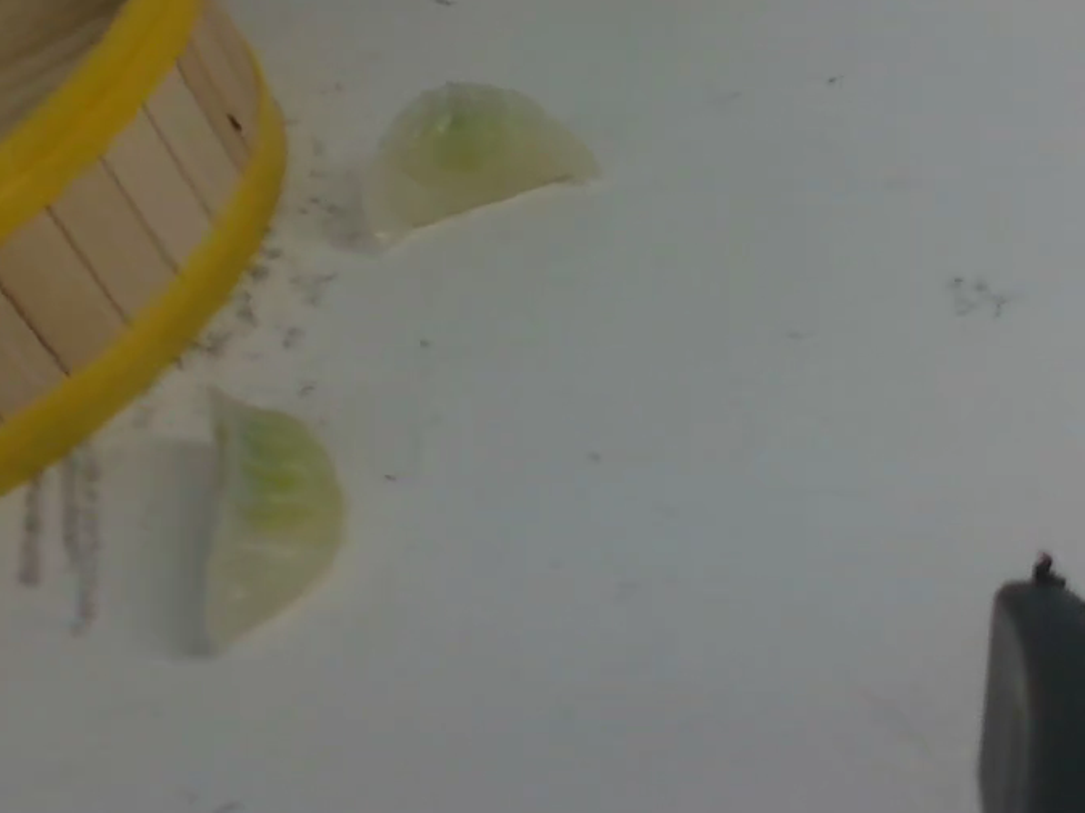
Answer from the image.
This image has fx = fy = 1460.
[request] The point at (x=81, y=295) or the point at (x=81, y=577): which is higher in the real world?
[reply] The point at (x=81, y=295).
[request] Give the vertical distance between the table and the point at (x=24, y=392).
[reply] 2.0 cm.
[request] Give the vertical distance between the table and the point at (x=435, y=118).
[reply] 2.8 cm.
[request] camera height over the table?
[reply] 22.7 cm.
